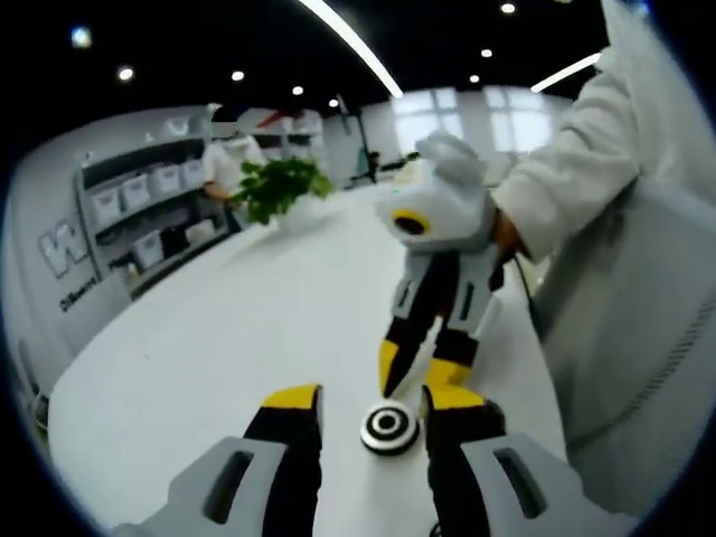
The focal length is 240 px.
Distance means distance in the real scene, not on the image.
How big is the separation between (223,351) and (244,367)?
0.063 metres

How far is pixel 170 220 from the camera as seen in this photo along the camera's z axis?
1.910m

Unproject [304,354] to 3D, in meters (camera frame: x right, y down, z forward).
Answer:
(-0.071, 0.092, 0.257)

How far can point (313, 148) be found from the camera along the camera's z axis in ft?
12.985

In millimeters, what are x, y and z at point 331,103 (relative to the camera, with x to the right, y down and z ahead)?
(-778, -3810, 4276)

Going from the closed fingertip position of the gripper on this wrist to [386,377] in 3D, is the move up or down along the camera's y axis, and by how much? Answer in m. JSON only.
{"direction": "down", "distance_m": 0.024}

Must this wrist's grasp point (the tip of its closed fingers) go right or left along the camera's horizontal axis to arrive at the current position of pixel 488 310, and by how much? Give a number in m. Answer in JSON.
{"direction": "right", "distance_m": 0.075}

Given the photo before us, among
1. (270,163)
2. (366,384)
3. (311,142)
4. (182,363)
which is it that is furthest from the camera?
(311,142)

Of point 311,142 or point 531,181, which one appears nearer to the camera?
point 531,181

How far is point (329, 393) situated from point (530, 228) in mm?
245

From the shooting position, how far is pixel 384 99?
13.795 ft

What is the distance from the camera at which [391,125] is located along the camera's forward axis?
442.8 centimetres

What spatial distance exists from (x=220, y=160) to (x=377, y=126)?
166.72 inches

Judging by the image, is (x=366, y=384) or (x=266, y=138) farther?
(x=266, y=138)

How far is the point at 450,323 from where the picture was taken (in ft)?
0.505

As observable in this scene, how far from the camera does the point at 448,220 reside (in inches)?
5.58

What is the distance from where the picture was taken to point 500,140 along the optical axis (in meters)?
3.824

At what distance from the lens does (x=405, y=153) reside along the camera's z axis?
458.7cm

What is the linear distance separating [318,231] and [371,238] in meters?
0.258

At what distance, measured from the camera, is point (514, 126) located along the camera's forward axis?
3.572 meters

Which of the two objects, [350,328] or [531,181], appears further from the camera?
[350,328]

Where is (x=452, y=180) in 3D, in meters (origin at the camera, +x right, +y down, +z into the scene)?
(0.055, -0.060, 0.137)

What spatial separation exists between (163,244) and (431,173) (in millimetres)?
2432

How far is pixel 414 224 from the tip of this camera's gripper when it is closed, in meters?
0.104

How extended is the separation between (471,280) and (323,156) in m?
4.831

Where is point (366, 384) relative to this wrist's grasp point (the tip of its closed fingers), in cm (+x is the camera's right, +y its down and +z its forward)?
(-0.4, 4.3, 8.9)

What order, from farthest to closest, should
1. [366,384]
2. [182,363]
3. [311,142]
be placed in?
1. [311,142]
2. [182,363]
3. [366,384]
